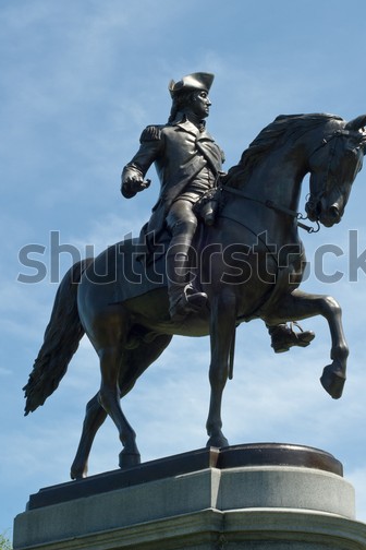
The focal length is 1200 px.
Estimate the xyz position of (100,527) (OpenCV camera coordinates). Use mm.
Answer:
(-796, 2442, 11666)

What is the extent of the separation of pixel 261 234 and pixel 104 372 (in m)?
2.53

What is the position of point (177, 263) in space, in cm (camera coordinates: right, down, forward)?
(-6, -11, 1197)

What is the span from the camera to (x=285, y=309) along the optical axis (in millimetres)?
12146

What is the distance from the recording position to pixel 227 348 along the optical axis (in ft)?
38.5

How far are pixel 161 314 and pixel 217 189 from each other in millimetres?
1452

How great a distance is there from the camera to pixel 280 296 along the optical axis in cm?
1212

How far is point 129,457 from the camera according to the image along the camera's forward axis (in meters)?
12.6

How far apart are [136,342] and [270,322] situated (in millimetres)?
1822

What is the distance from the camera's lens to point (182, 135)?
1336cm

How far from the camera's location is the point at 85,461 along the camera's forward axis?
13.3 meters

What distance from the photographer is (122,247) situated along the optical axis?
43.9 feet

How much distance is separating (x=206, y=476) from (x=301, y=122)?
12.4 ft

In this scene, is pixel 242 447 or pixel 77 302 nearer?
pixel 242 447

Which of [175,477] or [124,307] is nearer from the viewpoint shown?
[175,477]

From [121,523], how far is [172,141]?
429 centimetres

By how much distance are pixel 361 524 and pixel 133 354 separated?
412 cm

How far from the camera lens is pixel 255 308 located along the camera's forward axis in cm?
1216

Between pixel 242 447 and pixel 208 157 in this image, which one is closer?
pixel 242 447

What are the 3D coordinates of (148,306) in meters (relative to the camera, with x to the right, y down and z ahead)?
(-0.37, 0.33, 12.84)

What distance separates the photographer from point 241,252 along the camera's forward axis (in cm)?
1190
